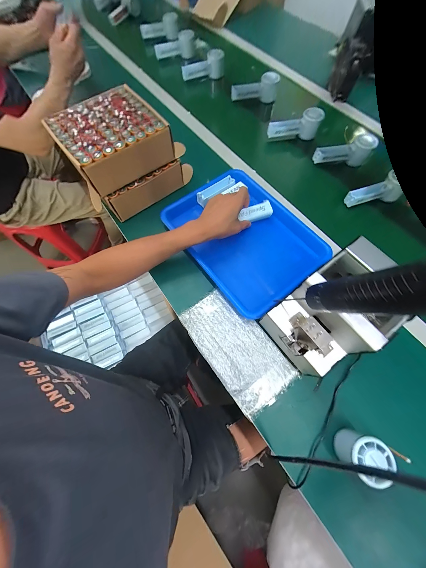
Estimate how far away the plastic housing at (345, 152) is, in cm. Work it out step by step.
Edges: (313, 163), (378, 142)
Actual span ≈ 18.3 cm
Span in the image = √((378 - 313)² + (163 - 142)²) = 68 px
Focal length ≈ 210 px
Depth = focal length × actual span / span in the image = 210 × 18.3 / 68 = 56.5 cm
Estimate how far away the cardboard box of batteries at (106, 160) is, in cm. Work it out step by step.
Edges: (88, 98), (153, 204)
Actual span ≈ 26.8 cm
Span in the image = √((153 - 88)² + (204 - 98)²) = 124 px
Depth = focal length × actual span / span in the image = 210 × 26.8 / 124 = 45.4 cm
